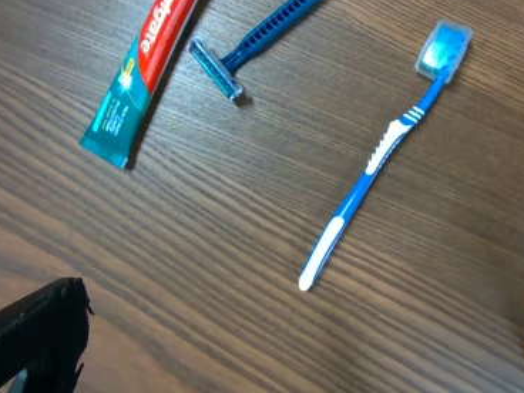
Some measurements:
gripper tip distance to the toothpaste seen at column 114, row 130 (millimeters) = 223
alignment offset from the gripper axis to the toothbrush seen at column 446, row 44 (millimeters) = 81 right / 0 up
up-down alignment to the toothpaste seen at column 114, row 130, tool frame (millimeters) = 47 down
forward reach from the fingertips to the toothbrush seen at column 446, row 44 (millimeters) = 204
